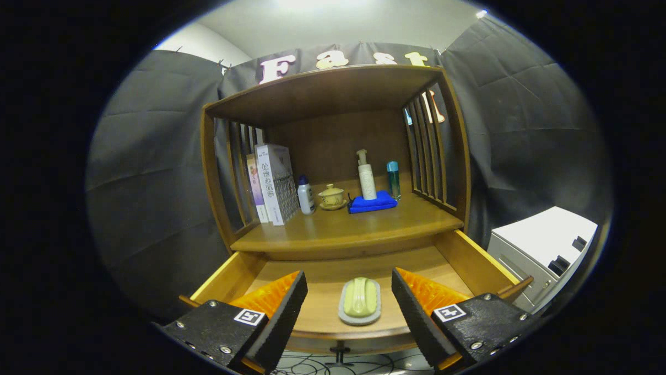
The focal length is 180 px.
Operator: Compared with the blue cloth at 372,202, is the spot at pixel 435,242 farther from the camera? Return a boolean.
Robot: False
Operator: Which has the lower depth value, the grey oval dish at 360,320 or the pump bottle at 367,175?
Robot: The grey oval dish
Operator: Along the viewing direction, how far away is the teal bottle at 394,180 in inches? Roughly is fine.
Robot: 21 in
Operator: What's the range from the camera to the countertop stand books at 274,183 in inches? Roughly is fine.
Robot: 19 in
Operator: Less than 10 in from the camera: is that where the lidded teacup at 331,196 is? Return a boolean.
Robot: False
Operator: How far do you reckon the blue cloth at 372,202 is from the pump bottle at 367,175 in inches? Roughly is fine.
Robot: 4 in
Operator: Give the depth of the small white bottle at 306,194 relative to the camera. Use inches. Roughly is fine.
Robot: 21 in
